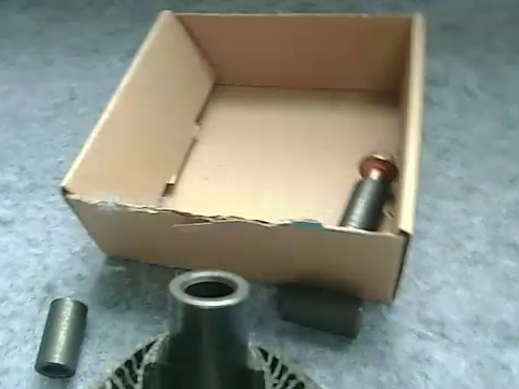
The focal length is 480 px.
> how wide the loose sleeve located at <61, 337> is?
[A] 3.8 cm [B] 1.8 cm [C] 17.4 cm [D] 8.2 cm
[B]
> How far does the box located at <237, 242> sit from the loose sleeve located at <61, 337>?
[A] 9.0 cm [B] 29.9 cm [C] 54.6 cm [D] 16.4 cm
[A]
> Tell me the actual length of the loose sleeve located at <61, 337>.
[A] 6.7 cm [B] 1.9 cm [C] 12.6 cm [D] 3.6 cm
[D]
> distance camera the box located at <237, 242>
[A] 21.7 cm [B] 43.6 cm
[A]
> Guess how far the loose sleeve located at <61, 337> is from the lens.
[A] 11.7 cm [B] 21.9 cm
[B]
